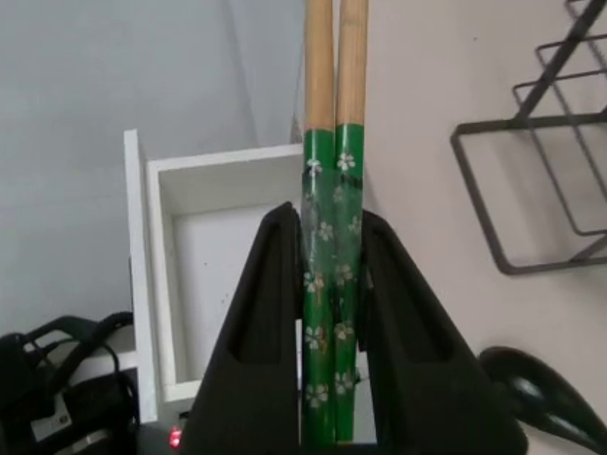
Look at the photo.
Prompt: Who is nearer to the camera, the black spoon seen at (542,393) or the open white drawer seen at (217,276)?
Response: the black spoon

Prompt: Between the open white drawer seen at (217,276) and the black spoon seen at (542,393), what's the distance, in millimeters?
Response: approximately 526 mm

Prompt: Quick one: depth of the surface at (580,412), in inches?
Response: approximately 9.9 in

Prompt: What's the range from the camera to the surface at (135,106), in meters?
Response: approximately 1.222 m

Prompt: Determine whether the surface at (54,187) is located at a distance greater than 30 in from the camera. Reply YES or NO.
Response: YES

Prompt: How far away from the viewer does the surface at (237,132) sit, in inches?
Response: approximately 46.9 in

